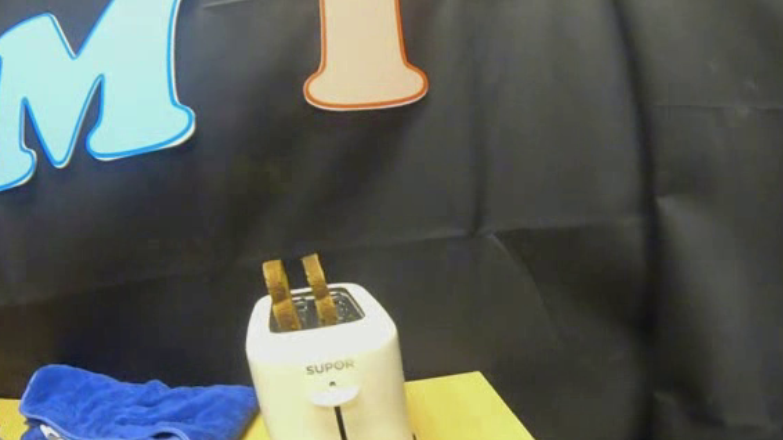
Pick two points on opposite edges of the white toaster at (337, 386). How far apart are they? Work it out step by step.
Real size ≈ 12.1 cm
Edges: (259, 403), (402, 373)
Size in pixels = √((402 − 259)² + (403 − 373)²) = 146 px
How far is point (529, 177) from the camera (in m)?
0.556
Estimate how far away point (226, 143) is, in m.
0.485
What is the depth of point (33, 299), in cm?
46.2
